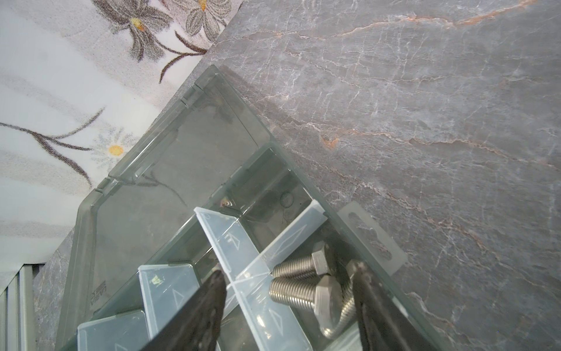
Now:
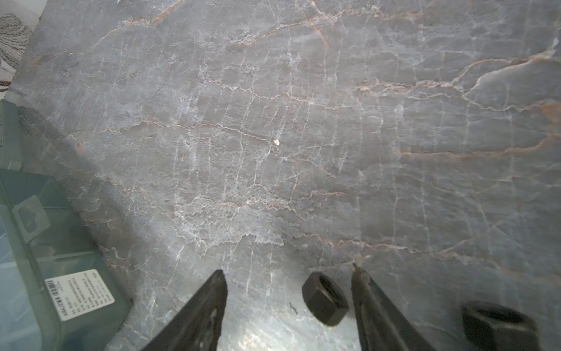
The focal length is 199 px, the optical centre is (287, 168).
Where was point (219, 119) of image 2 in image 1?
out of view
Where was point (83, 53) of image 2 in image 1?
[324, 39]
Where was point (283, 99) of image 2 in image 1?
out of view
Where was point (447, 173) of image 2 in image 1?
out of view
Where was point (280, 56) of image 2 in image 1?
out of view
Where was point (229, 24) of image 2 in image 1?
out of view
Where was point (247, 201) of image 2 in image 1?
out of view
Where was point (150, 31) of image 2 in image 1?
[456, 34]
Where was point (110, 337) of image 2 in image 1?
out of view
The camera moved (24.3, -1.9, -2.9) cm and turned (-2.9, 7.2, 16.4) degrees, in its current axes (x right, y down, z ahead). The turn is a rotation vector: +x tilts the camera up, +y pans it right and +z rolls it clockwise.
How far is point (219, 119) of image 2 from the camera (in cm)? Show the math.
In image 1: out of view, so can't triangulate
Estimated depth: about 16.2 cm
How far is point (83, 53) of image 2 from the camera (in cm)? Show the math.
In image 1: (324, 39)
Lens distortion: small, but non-square pixels can throw off triangulation
Estimated depth: about 26.4 cm
